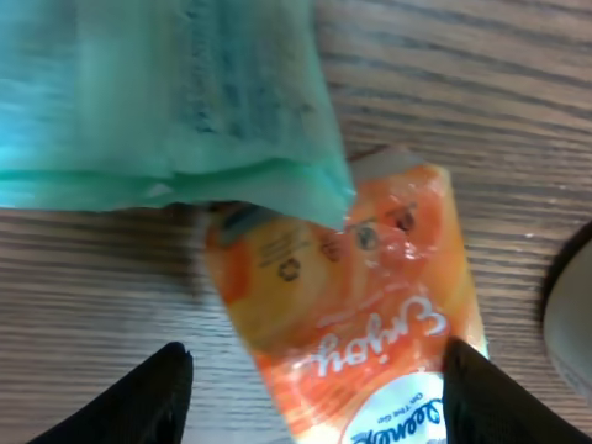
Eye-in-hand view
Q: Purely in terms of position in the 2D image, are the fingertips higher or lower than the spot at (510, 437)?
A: higher
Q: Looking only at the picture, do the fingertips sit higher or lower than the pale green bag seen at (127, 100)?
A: lower
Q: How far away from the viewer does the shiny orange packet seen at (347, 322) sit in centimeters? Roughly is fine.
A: 8 cm
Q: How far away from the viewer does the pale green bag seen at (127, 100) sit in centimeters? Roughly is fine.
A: 6 cm
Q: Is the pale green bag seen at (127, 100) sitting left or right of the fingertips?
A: left
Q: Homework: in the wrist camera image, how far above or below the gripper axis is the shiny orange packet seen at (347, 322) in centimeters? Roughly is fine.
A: up 2 cm
